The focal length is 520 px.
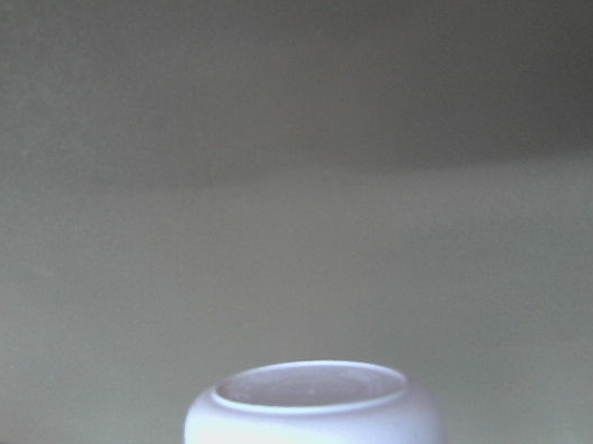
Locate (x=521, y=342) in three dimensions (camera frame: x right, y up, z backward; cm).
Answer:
(11.1, -6.0, -26.1)

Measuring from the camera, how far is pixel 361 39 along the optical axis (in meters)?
0.101

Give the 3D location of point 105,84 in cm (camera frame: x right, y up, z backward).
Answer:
(-4.0, 2.9, -10.8)

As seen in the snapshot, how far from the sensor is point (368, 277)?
7.57 inches

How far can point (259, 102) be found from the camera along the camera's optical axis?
0.114m

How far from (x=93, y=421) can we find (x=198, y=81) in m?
0.375

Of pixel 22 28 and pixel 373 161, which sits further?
pixel 373 161

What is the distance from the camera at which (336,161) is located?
0.133m

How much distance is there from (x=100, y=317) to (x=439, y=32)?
7.13 inches

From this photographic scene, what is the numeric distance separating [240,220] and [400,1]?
0.269 feet

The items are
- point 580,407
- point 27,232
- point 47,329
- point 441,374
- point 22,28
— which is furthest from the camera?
point 580,407

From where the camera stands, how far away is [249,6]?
0.093m

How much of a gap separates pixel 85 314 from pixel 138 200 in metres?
0.095

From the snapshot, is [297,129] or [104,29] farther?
[297,129]

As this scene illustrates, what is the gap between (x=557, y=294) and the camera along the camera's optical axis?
21.2cm

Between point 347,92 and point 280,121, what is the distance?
0.055 feet

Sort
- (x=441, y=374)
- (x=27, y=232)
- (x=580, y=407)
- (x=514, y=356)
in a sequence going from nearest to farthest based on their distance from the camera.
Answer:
(x=27, y=232) → (x=514, y=356) → (x=441, y=374) → (x=580, y=407)

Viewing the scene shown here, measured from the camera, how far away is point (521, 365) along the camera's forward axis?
0.971ft

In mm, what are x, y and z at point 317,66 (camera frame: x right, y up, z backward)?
(4, 32, -106)

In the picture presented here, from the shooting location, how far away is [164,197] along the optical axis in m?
0.144

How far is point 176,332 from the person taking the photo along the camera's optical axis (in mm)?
237

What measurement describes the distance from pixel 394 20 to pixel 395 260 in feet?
0.328

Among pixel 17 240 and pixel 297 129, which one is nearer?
pixel 297 129
